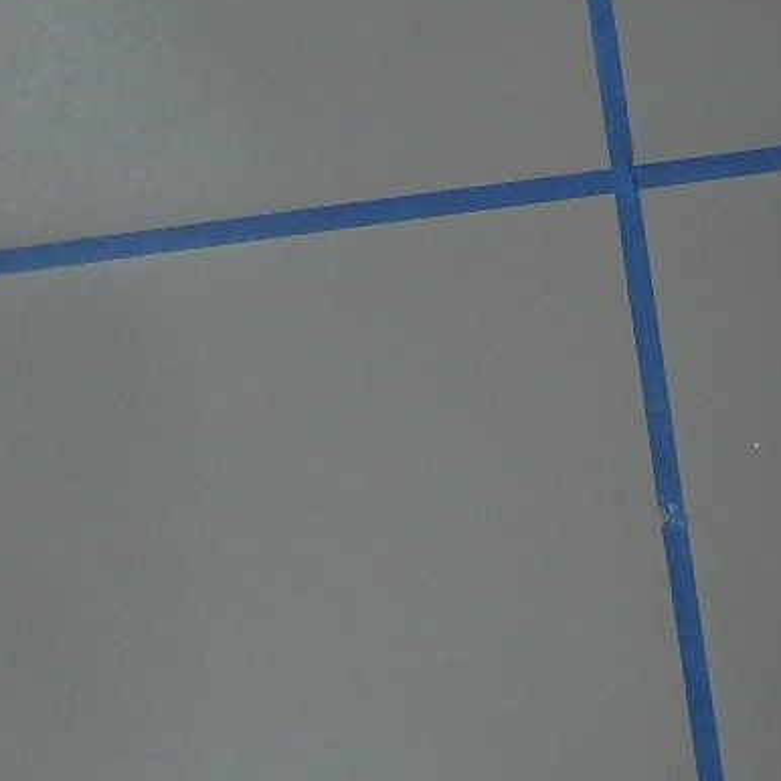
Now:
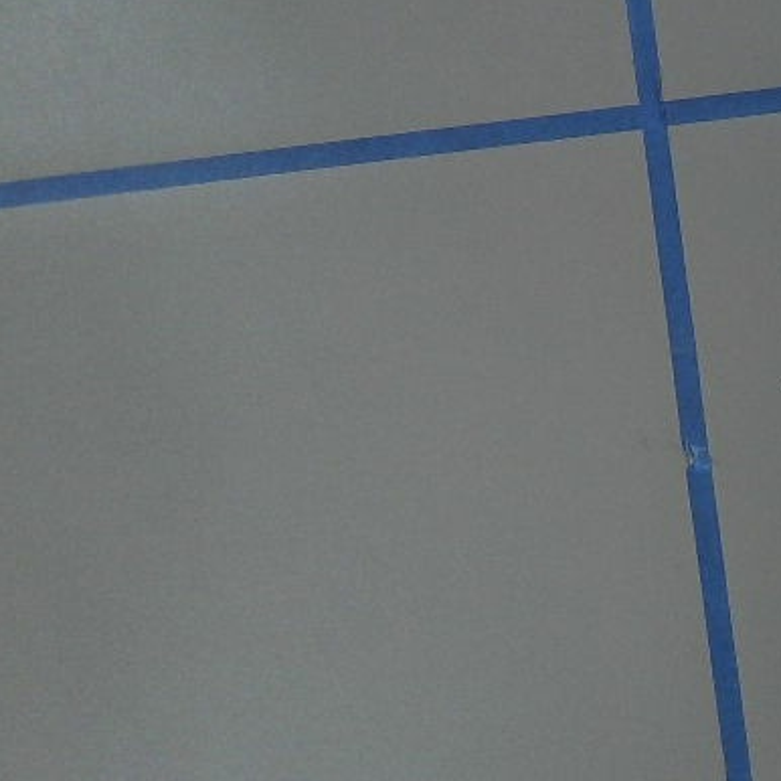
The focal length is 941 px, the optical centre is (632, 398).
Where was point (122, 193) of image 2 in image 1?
[102, 261]
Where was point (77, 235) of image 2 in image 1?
[58, 303]
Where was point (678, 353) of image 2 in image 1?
[652, 412]
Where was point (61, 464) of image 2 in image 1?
[43, 530]
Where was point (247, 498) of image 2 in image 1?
[228, 561]
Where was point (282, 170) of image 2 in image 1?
[260, 237]
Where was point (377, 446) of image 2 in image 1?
[356, 507]
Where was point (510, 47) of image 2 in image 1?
[484, 114]
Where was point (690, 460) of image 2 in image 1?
[666, 517]
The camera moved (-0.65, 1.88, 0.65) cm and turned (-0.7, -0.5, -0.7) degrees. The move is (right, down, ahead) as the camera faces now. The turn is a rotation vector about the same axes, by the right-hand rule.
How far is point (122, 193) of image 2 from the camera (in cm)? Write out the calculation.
In image 1: (102, 261)
Lens distortion: small
Corrected for the turn = (102, 261) rotated by (0.7, 0.5, 0.7) degrees = (114, 244)
Parallax in y = 244 − 193 = 51 px
Pixels from centre = 244 − 398 = -154 px
Depth = (focal length × move down − pixels from centre × move ahead) / parallax = (941 × 1.88 − (-154) × 0.65) / 51 = (1769.08 − (-100.1)) / 51 = 1869.18 / 51 = 36.7 cm
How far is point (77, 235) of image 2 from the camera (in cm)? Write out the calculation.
In image 1: (58, 303)
Lens distortion: small
Corrected for the turn = (58, 303) rotated by (0.7, 0.5, 0.7) degrees = (70, 285)
Parallax in y = 285 − 235 = 50 px
Pixels from centre = 285 − 398 = -113 px
Depth = (focal length × move down − pixels from centre × move ahead) / parallax = (941 × 1.88 − (-113) × 0.65) / 50 = (1769.08 − (-73.45)) / 50 = 1842.53 / 50 = 36.9 cm
